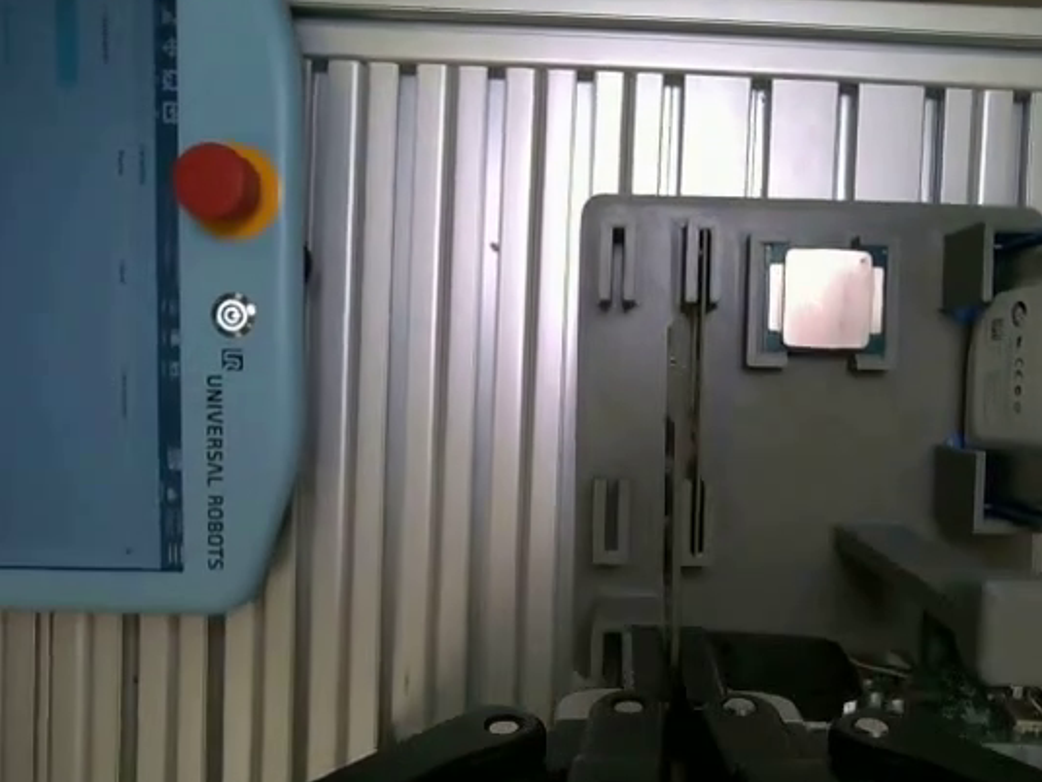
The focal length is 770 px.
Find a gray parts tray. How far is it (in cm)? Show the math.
Position in the image: (817, 440)
Opposite edges: (578, 422), (957, 431)
Size in the image = sqrt((957 - 578)**2 + (431 - 422)**2) = 379 px
Real size ~ 16.9 cm
Distance from the camera = focal length * real size / size in the image = 770 * 16.9 / 379 = 34.3 cm
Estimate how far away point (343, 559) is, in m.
0.35
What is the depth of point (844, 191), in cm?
34.8
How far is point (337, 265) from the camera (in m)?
0.35
